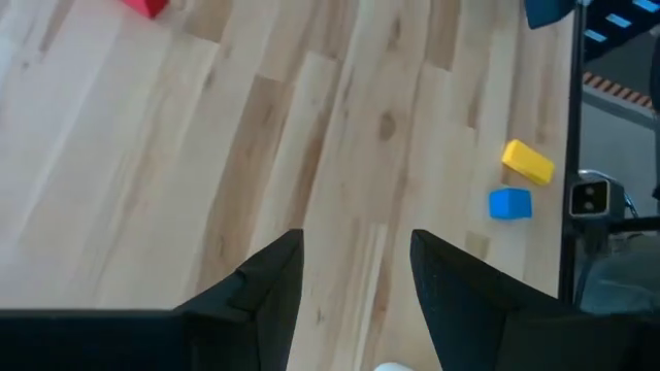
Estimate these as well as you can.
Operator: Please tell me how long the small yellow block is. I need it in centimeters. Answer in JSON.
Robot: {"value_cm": 6.8}
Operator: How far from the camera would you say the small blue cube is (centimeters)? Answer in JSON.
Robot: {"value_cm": 36.7}
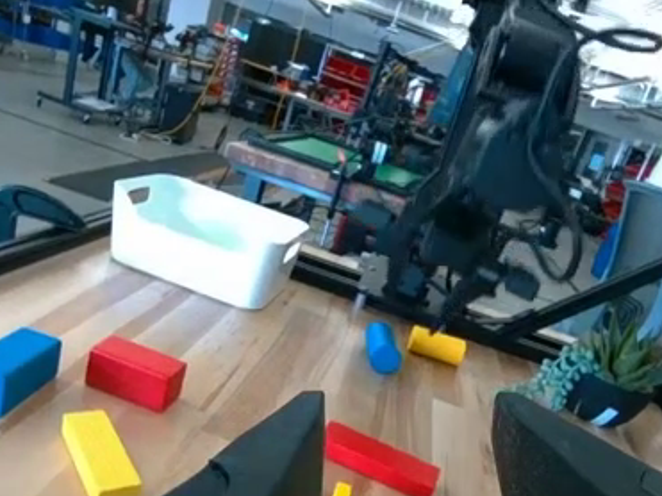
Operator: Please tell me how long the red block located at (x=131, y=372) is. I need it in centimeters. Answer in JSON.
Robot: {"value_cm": 6.6}
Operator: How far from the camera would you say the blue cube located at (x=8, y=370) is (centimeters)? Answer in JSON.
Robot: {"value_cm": 35.1}
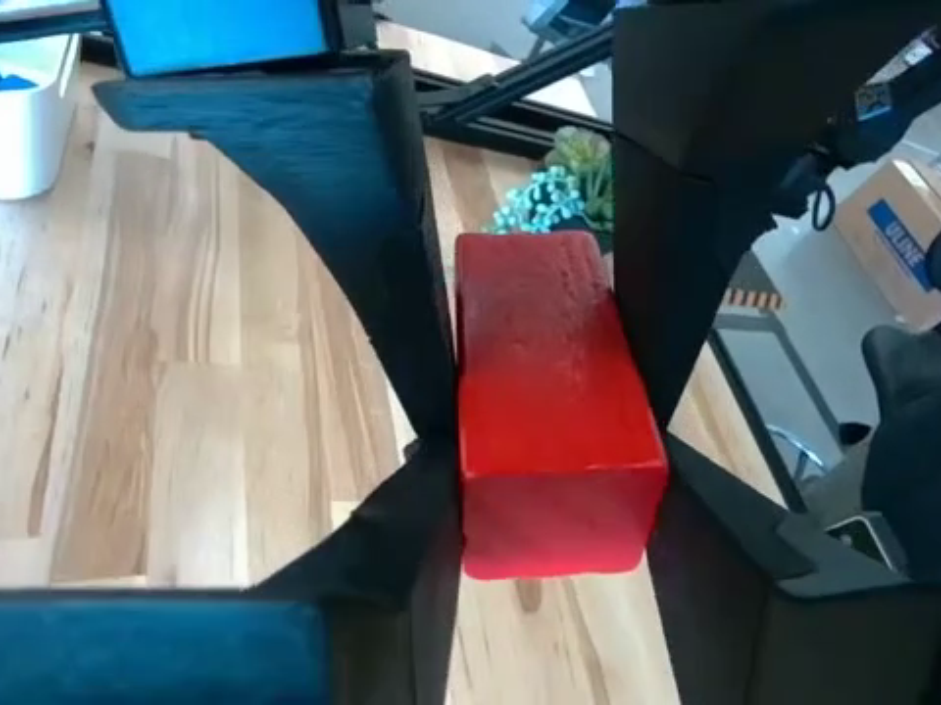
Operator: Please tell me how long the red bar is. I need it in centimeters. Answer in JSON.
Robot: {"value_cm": 6.4}
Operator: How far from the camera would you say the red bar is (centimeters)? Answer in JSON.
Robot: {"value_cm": 9.1}
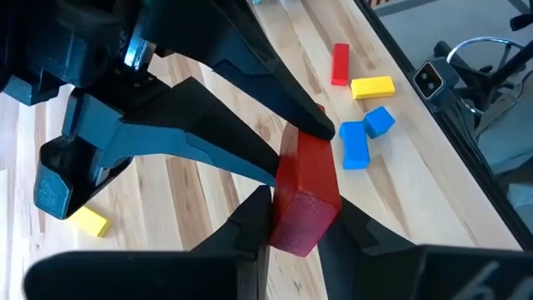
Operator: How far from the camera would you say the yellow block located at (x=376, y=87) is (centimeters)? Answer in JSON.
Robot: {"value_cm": 42.2}
